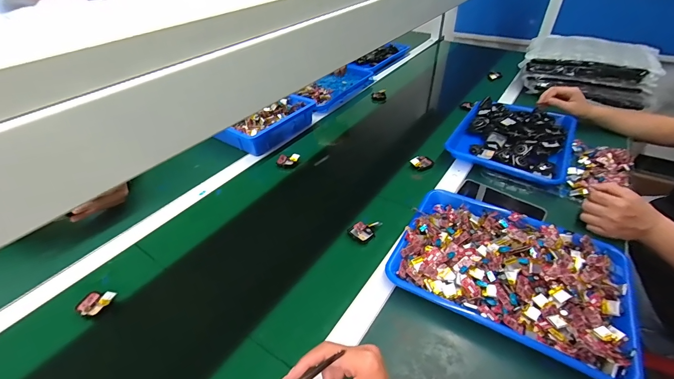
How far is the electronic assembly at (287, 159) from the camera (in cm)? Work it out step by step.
Opposite edges: (276, 161), (299, 159)
Physical size ≈ 5.4 cm
Apparent size = √((299 − 276)² + (161 − 159)²) = 23 px
Focal length ≈ 330 px
Distance = focal length × physical size ÷ apparent size = 330 × 5.4 ÷ 23 = 77.5 cm
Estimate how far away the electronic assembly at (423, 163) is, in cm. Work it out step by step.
Opposite edges: (409, 162), (434, 162)
Physical size ≈ 5.8 cm
Apparent size = 434 − 409 = 25 px
Distance = focal length × physical size ÷ apparent size = 330 × 5.8 ÷ 25 = 76.6 cm
